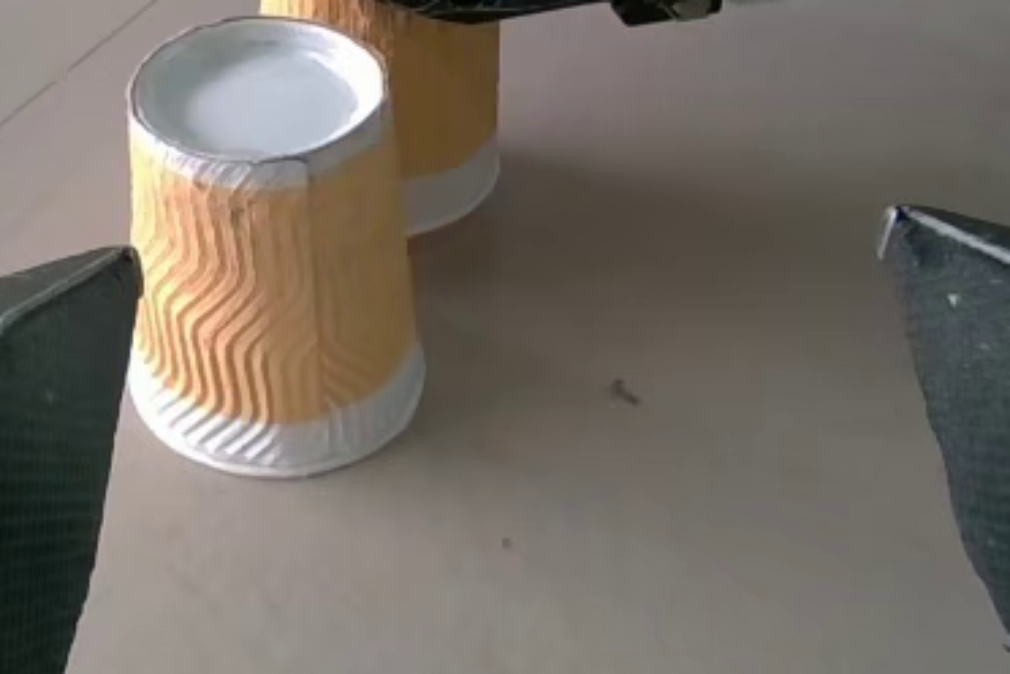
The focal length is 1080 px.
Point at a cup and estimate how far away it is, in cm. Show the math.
Location: (272, 354)
Edges: (276, 20), (276, 474)
Span in the image = 474 - 20 = 454 px
Real span ~ 10.3 cm
Depth = focal length * real span / span in the image = 1080 * 10.3 / 454 = 24.5 cm
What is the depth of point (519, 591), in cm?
22.6
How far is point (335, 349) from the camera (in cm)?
23.6
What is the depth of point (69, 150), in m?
0.336
